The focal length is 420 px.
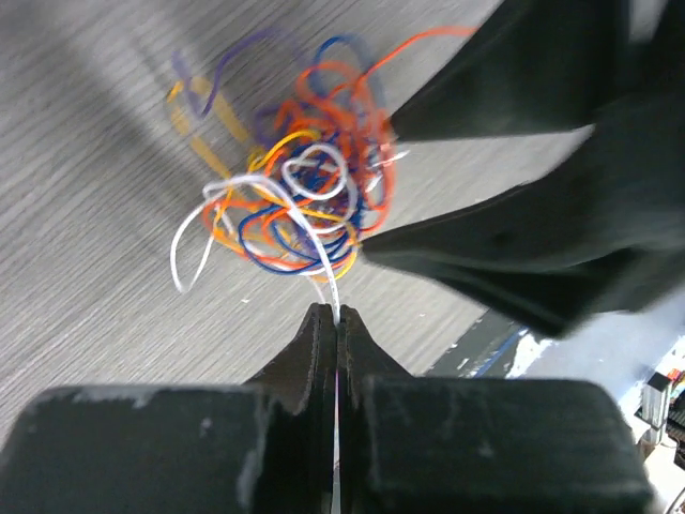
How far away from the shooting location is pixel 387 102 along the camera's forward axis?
0.226 meters

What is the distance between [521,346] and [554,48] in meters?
0.347

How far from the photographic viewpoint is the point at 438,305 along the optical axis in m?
0.320

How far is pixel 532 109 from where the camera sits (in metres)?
0.150

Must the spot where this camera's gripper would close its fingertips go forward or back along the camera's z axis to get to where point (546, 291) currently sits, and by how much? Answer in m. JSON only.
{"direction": "back", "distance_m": 0.021}

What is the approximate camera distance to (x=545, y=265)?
3.44 inches

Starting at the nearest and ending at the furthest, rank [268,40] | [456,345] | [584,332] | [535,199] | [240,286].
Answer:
[535,199] < [268,40] < [240,286] < [456,345] < [584,332]

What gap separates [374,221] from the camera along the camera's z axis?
252 mm

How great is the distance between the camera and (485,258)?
0.105m

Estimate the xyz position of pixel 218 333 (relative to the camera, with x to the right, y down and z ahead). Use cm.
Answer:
(-6.7, 4.0, 22.5)

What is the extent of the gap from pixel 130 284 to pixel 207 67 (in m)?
0.100

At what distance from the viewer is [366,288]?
27.2cm

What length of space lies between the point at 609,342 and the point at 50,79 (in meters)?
0.626

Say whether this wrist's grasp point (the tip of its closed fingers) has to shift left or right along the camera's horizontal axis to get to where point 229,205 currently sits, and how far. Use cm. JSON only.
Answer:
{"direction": "left", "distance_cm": 5.1}

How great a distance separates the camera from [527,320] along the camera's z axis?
0.144 meters

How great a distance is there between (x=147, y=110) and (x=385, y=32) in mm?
121

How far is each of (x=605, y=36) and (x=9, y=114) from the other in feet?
0.633

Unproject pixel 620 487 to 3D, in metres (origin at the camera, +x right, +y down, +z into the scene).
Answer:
(0.020, 0.016, 0.030)

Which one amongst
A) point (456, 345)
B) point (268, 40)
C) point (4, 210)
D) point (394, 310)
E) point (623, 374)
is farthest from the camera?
point (623, 374)

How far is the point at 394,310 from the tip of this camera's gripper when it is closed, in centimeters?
15.1

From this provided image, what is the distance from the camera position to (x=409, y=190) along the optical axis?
0.259 metres

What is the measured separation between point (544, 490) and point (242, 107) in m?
0.187

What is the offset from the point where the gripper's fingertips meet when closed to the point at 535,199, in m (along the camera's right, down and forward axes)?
(0.044, -0.031, -0.060)

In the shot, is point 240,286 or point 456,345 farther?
point 456,345

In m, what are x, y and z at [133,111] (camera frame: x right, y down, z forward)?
(-0.083, -0.058, 0.164)

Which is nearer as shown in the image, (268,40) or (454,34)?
(268,40)

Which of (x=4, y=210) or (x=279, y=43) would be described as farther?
(x=279, y=43)
